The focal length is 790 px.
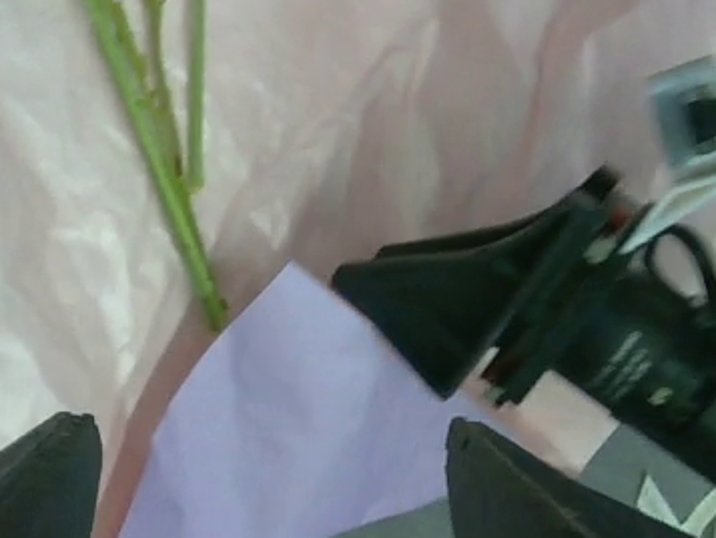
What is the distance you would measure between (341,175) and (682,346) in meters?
0.20

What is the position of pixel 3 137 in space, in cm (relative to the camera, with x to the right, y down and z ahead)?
(-15.0, -5.6, 32.7)

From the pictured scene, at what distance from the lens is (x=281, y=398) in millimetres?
385

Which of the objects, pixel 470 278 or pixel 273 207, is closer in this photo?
pixel 470 278

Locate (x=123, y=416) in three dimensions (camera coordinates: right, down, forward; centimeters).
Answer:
(-11.2, 7.0, 36.2)

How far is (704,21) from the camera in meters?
0.39

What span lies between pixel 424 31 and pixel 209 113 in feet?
0.48

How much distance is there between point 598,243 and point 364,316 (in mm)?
109

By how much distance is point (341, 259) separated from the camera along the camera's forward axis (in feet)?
1.43

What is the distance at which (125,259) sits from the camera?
361 mm

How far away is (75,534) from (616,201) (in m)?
0.26

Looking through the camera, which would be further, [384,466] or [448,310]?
[384,466]

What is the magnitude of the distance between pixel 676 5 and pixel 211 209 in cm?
24.2

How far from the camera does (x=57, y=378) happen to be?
342 mm

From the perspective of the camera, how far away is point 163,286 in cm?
37.3

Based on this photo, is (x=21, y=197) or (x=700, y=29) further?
(x=700, y=29)

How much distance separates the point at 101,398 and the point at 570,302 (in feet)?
0.69

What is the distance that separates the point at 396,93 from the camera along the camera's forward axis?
1.491 ft

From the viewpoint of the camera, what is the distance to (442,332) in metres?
0.34

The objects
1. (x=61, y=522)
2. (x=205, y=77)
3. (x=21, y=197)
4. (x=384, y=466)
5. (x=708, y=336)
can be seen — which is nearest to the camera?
(x=61, y=522)

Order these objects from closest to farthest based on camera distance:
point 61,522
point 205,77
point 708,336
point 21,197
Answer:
1. point 61,522
2. point 708,336
3. point 21,197
4. point 205,77

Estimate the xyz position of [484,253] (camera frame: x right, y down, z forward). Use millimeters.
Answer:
(49, -5, 319)

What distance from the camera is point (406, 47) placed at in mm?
457
